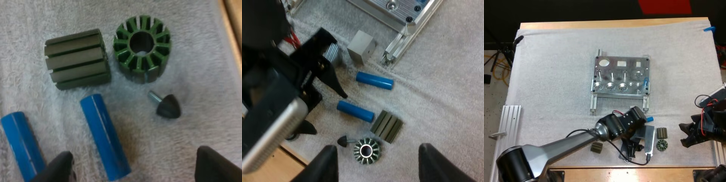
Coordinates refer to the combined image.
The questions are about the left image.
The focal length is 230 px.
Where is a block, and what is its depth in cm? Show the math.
Pixel: (77, 59)
Opposite edges: (71, 34), (82, 86)
Apparent size = √((82 − 71)² + (86 − 34)²) = 53 px
Actual size ≈ 3.9 cm
Distance from the camera = focal length × actual size ÷ apparent size = 230 × 3.9 ÷ 53 = 16.9 cm
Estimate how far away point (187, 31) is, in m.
0.196
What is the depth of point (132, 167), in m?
0.180
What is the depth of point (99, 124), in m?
0.173
